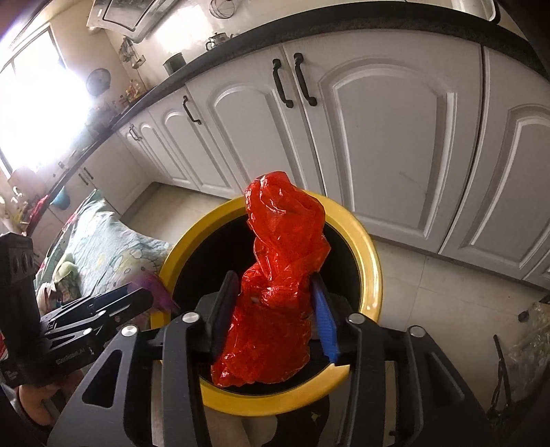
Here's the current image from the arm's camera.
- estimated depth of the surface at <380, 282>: 6 in
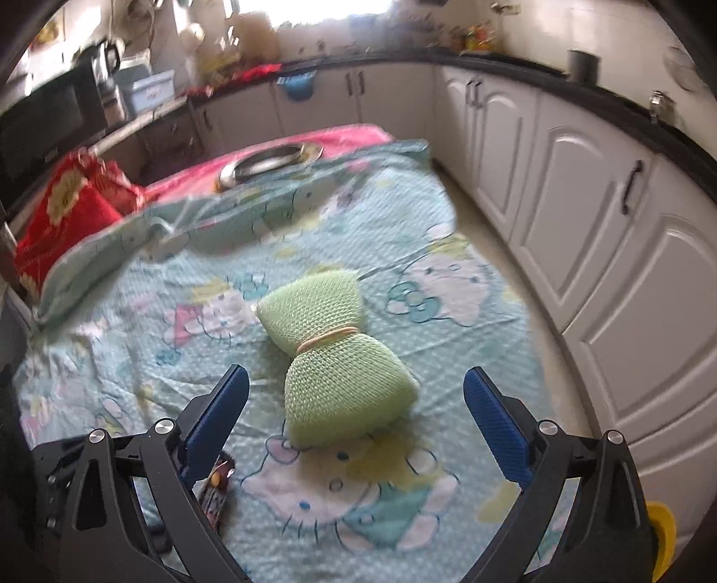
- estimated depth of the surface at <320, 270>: 10 in
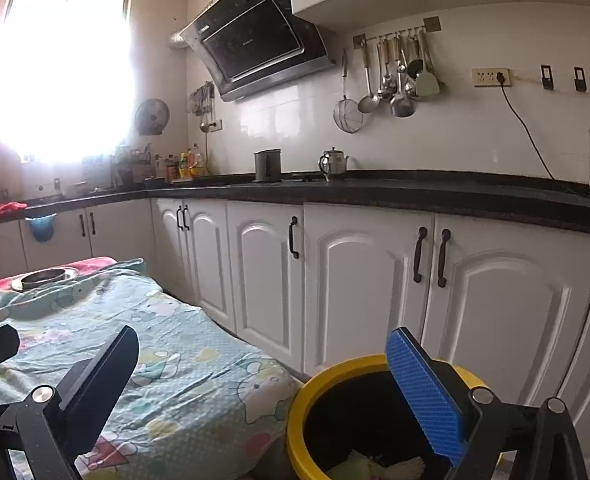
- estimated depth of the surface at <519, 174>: 34 in
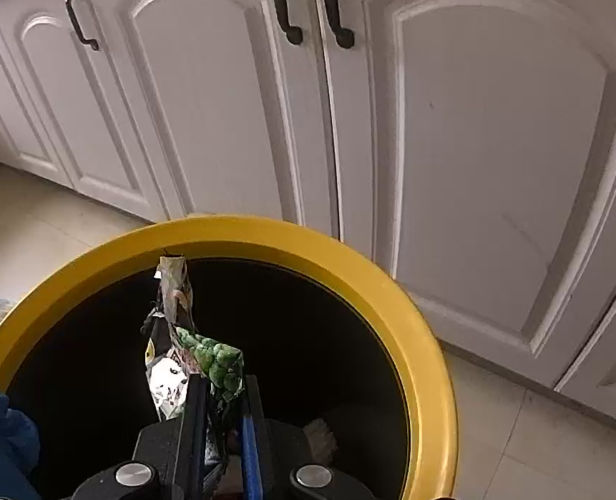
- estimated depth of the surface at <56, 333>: 10 in
